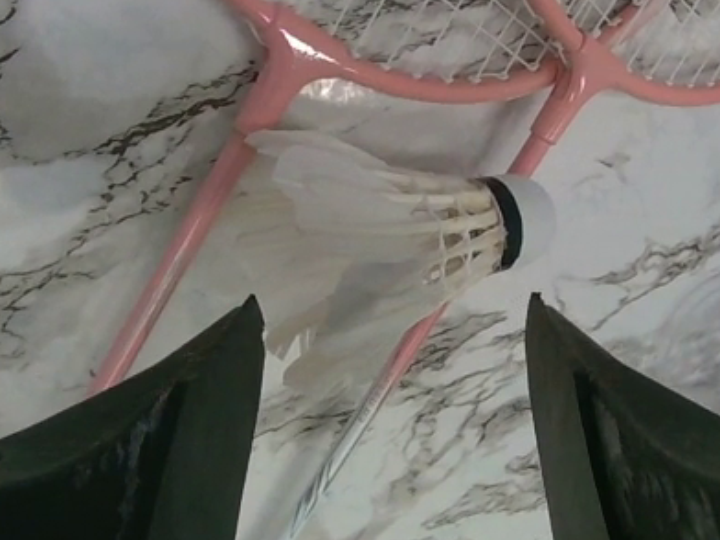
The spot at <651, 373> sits 0.316m from the camera.
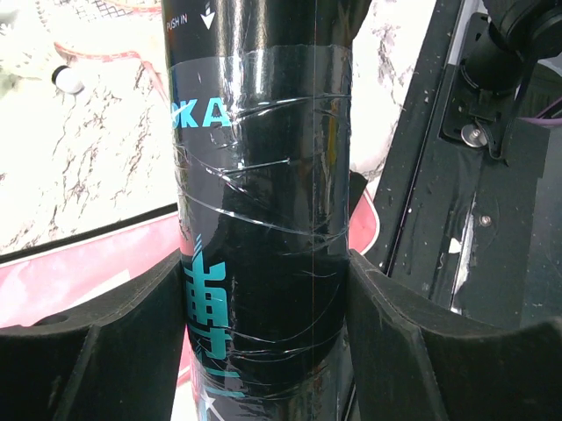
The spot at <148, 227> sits 0.321m from the camera.
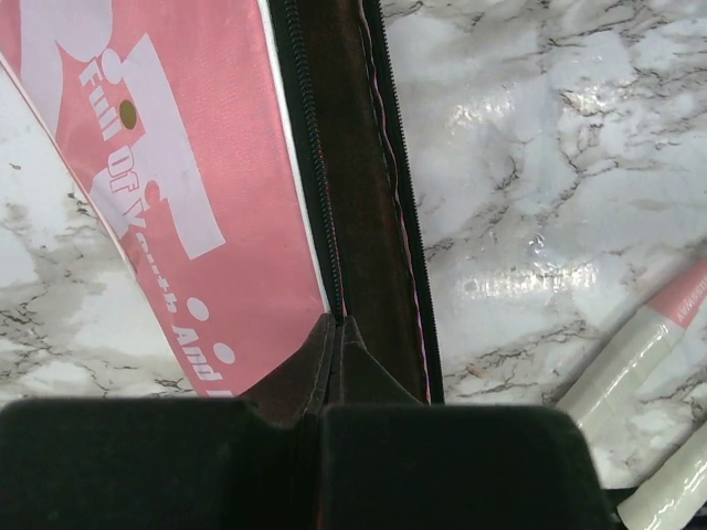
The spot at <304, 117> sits 0.127m from the camera.
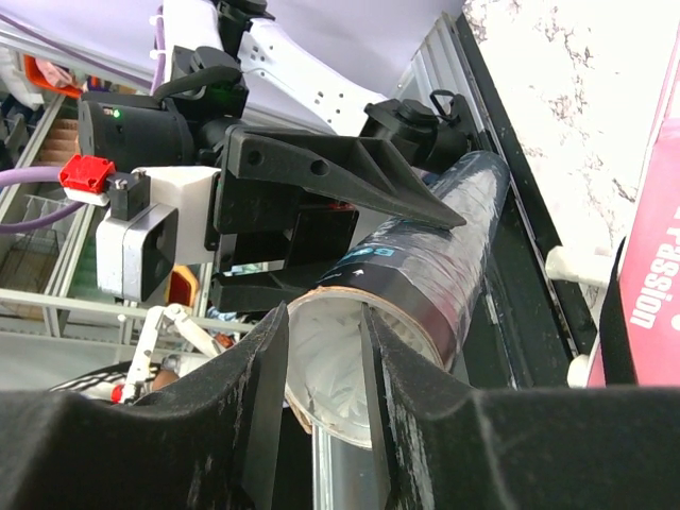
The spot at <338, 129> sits 0.507m from the camera.
